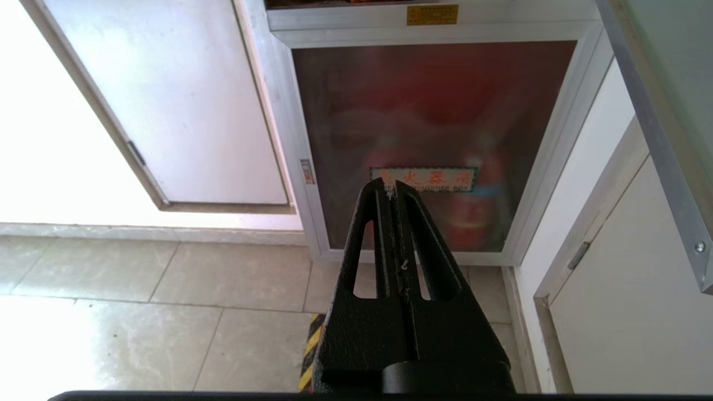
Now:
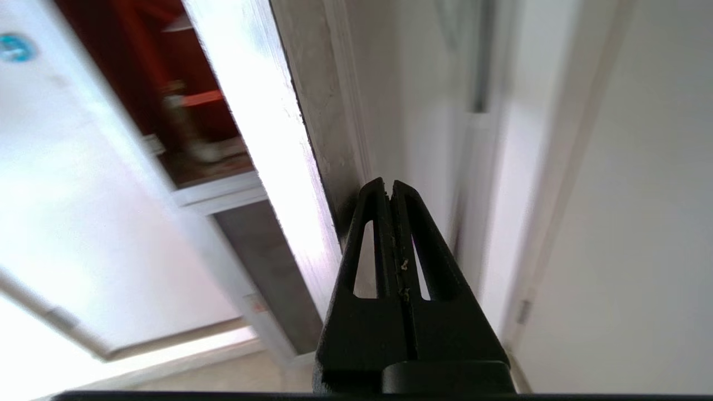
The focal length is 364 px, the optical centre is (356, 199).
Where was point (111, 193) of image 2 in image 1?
[205, 28]
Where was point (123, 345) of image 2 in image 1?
[179, 199]
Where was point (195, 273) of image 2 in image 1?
[257, 142]
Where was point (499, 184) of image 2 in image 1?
[601, 93]
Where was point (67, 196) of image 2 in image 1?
[166, 21]
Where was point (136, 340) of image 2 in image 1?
[190, 197]
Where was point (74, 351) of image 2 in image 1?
[138, 188]
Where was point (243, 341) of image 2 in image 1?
[283, 229]
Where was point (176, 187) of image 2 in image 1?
[269, 8]
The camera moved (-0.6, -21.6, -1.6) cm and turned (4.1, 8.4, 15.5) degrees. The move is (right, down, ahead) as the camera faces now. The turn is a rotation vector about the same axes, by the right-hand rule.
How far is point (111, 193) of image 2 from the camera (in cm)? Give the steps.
Same point in image 1: (205, 28)
Lens distortion: small
Corrected for the turn = (205, 28) rotated by (-4.1, -8.4, -15.5) degrees = (103, 102)
Disparity in y = 102 − 193 = -91 px
Pixels from centre = 102 − 199 = -97 px
Depth = (focal length × move down − pixels from centre × move ahead) ÷ disparity = (364 × (-21.6) − (-97) × (-1.6)) ÷ (-91) = (-7862.4 − 155.2) ÷ (-91) = -8017.6 ÷ (-91) = 88.1 cm
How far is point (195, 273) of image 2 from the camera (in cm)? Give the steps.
Same point in image 1: (257, 142)
Lens distortion: small
Corrected for the turn = (257, 142) rotated by (-4.1, -8.4, -15.5) degrees = (189, 203)
Disparity in y = 203 − 273 = -70 px
Pixels from centre = 203 − 199 = 4 px
Depth = (focal length × move down − pixels from centre × move ahead) ÷ disparity = (364 × (-21.6) − 4 × (-1.6)) ÷ (-70) = (-7862.4 − (-6.4)) ÷ (-70) = -7856 ÷ (-70) = 112.2 cm
